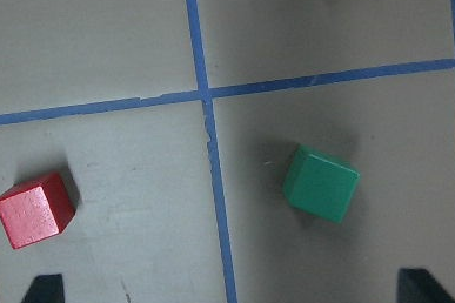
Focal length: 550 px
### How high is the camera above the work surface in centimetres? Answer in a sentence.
It's 51.8 centimeters up.

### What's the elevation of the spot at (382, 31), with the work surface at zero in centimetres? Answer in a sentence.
It's 0.0 centimeters up.

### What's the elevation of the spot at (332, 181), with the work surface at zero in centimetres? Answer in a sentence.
Its height is 5.2 centimeters.

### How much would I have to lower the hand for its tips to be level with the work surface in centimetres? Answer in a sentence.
The tips are 36.3 centimeters up.

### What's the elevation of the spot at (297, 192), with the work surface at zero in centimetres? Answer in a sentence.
It's 5.1 centimeters up.

